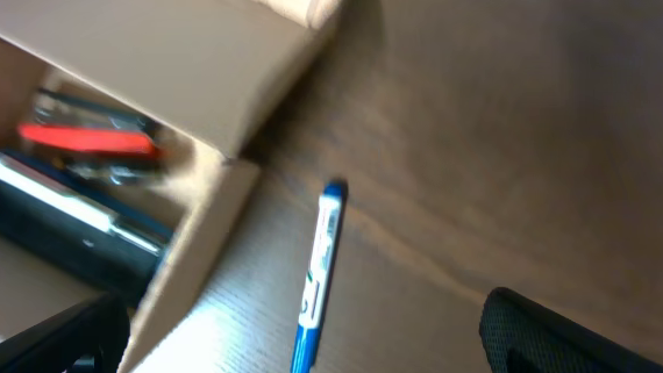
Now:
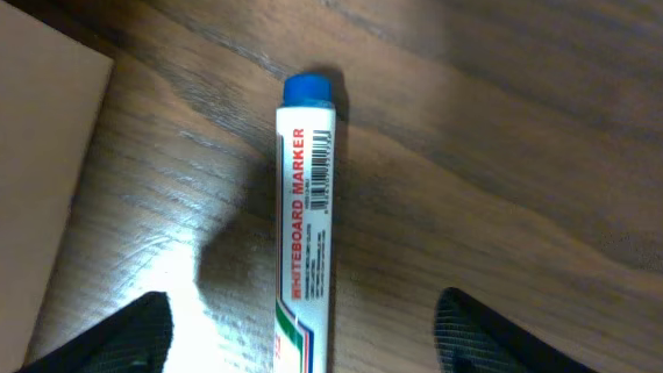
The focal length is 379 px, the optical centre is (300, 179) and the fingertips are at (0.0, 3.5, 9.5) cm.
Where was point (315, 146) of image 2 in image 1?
[331, 214]
